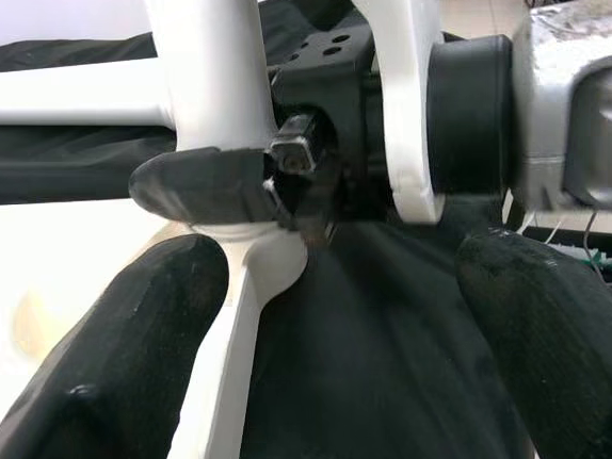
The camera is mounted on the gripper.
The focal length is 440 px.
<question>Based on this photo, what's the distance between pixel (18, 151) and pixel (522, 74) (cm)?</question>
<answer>Roughly 33.0 cm.</answer>
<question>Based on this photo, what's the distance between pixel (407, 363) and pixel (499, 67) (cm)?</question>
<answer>Roughly 10.7 cm.</answer>
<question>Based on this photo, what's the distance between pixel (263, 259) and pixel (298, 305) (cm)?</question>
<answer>Roughly 3.7 cm.</answer>
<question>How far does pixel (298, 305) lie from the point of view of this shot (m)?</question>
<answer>Around 0.190 m.</answer>
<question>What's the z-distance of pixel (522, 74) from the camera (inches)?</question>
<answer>Approximately 3.9 in.</answer>
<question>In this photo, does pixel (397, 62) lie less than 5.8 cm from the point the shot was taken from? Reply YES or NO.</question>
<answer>NO</answer>
